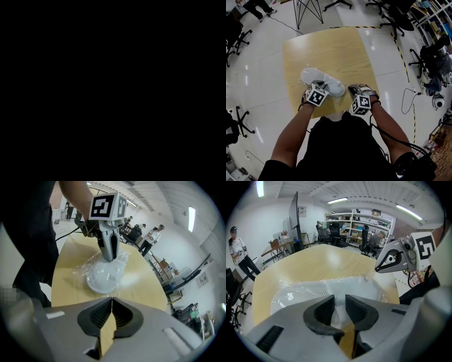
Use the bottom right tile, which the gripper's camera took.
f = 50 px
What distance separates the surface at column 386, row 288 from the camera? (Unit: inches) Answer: about 6.0 in
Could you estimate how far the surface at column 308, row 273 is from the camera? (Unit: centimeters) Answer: about 18.3 cm
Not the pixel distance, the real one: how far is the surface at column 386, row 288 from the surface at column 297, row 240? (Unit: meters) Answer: about 1.900 m
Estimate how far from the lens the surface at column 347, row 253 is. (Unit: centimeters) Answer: about 34.9 cm
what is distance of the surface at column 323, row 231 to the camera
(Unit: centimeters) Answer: about 182.6 cm
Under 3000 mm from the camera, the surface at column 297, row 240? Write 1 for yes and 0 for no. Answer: 1
